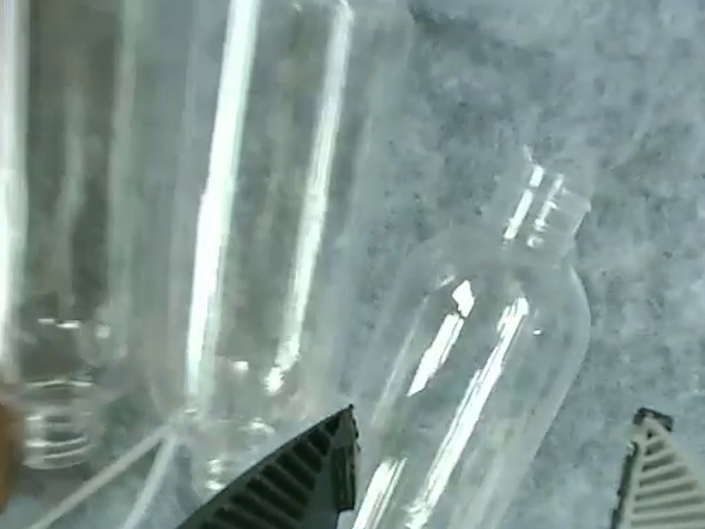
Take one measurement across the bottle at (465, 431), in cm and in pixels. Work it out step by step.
Real size ~ 4.3 cm
Edges: (376, 393), (531, 459)
Size in pixels = sqrt((531 - 376)**2 + (459 - 393)**2) = 168 px
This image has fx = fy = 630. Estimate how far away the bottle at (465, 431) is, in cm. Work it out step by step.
Distance = focal length * real size / size in pixels = 630 * 4.3 / 168 = 16.1 cm
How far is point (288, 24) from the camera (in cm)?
13.8
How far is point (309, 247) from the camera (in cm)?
15.3
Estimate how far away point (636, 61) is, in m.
0.130
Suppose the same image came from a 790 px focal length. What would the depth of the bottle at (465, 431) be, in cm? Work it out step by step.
Distance = focal length * real size / size in pixels = 790 * 4.3 / 168 = 20.2 cm
